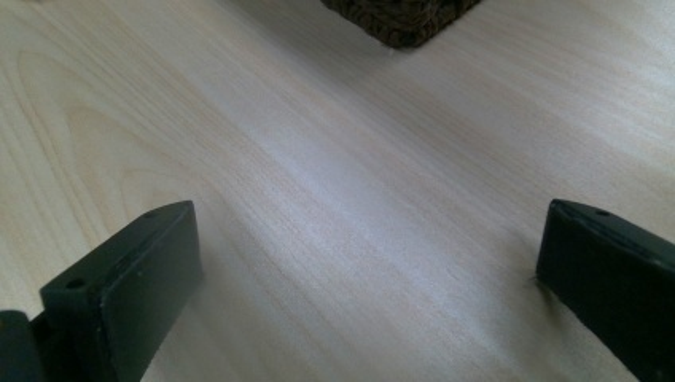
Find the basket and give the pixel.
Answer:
(398, 19)

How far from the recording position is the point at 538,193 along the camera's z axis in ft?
0.342

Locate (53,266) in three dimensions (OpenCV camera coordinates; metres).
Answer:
(-0.080, 0.022, 0.097)

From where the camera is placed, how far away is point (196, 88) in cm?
12.4

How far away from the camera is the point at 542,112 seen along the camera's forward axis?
11.8 centimetres

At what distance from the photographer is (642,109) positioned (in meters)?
0.116

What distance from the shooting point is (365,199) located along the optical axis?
104 mm

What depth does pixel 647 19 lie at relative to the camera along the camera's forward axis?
5.31 inches

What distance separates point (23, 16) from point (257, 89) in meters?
0.109

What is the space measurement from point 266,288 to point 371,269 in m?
0.029

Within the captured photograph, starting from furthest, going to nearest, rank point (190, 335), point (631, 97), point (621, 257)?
point (631, 97), point (190, 335), point (621, 257)

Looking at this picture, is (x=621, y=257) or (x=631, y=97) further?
(x=631, y=97)

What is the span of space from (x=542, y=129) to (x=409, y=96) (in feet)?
0.148

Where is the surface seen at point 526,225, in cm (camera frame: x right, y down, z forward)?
(5.5, 1.0, 10.0)

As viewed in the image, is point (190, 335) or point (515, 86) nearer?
point (190, 335)

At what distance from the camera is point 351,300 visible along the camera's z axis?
0.092 m

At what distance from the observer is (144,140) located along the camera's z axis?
0.115m

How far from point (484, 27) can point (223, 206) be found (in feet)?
0.394
